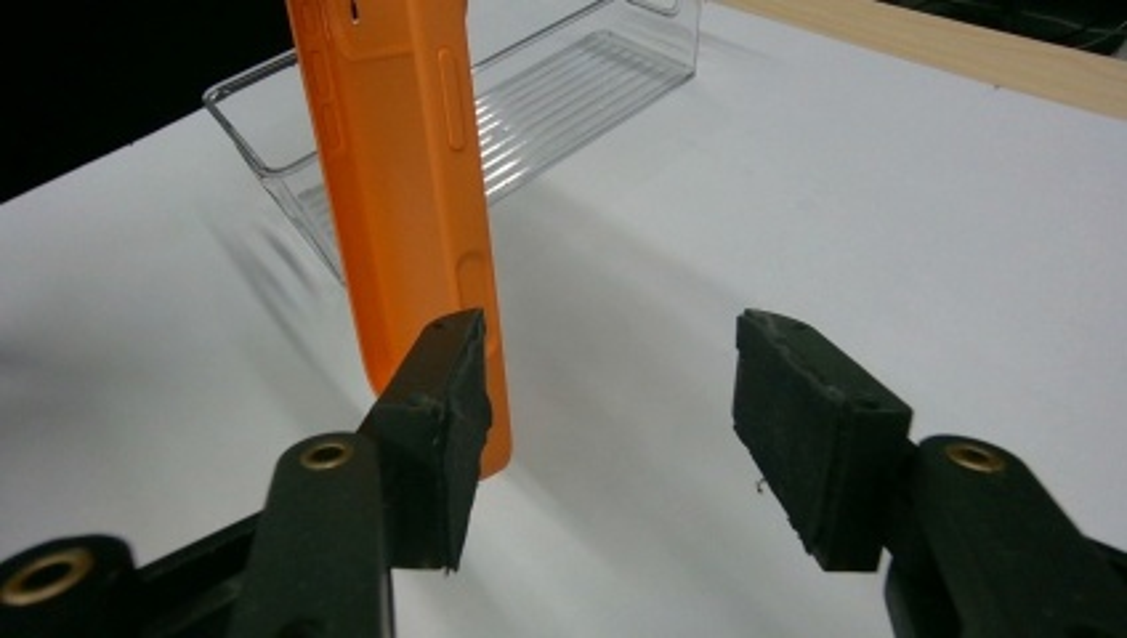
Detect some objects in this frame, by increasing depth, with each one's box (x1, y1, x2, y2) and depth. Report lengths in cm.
1. orange phone case: [287, 0, 510, 476]; 15.0 cm
2. clear plastic tray: [205, 0, 702, 279]; 38.1 cm

